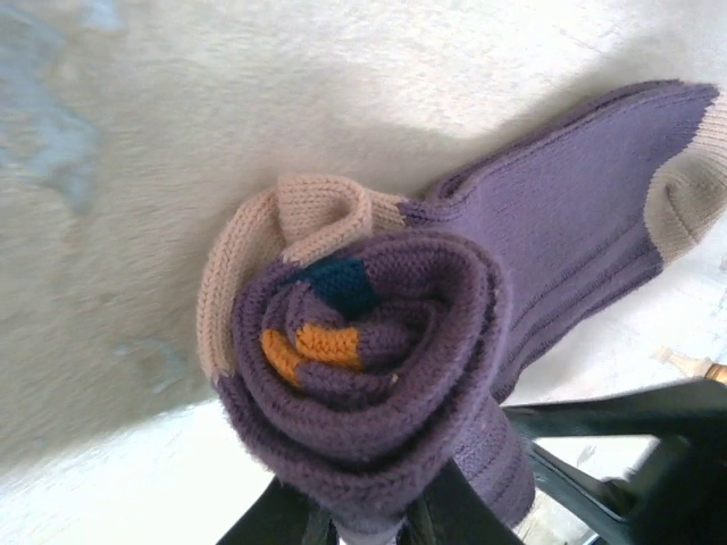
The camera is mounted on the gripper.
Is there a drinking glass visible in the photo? No, there is no drinking glass visible.
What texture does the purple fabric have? A ribbed knit texture
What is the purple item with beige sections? A rolled-up pair of socks
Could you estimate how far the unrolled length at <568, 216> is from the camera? 0.131 metres
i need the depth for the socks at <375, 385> 0.067 metres
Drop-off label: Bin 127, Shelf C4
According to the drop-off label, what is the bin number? Bin 127
